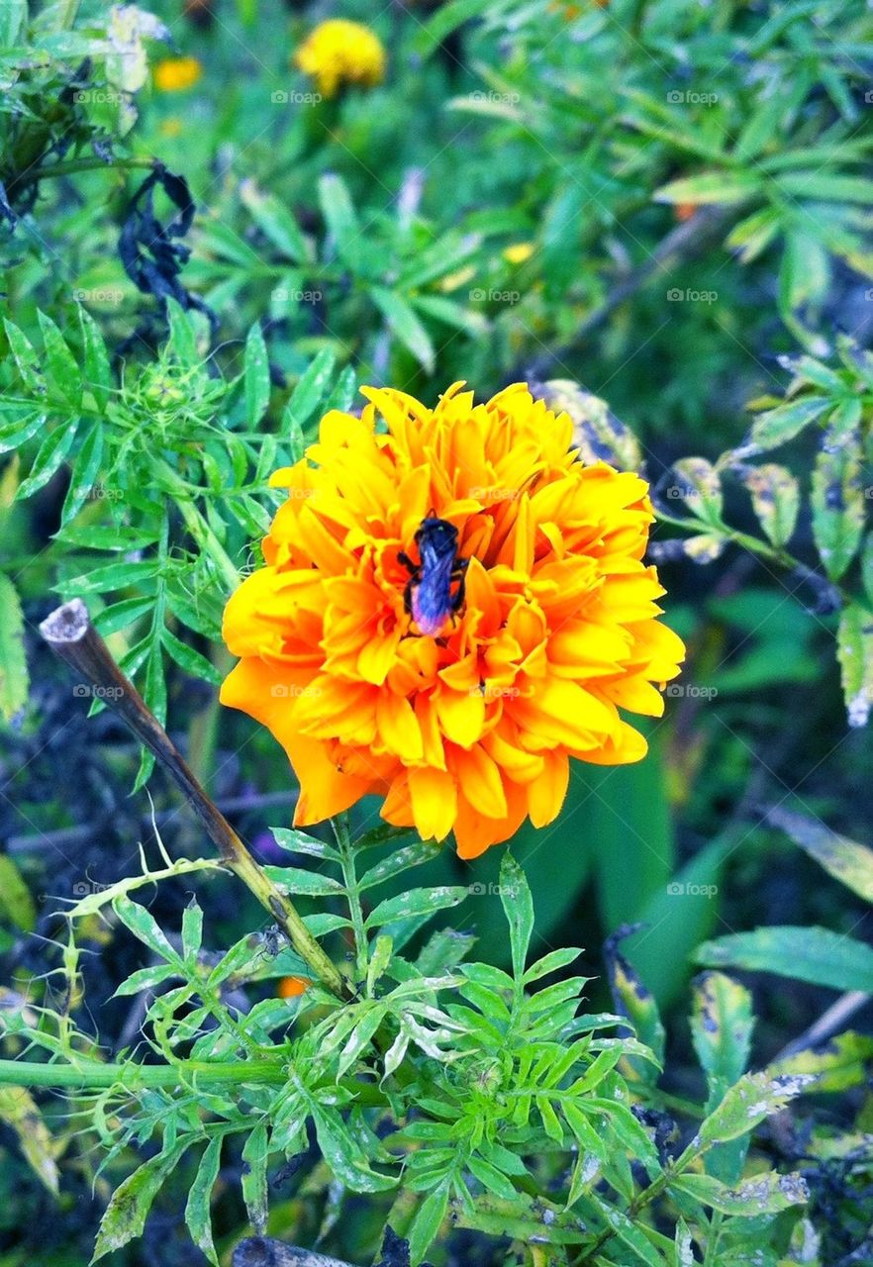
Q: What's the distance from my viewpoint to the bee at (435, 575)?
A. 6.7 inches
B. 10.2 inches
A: B.
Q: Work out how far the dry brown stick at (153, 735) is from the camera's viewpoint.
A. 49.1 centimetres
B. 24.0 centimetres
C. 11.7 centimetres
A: B.
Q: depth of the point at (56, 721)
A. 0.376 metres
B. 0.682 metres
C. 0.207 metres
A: A.
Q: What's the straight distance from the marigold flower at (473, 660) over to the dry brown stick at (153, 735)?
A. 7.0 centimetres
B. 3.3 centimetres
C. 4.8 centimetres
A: C.
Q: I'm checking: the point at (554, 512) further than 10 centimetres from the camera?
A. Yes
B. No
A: A.
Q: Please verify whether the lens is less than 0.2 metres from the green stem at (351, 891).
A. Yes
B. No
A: B.
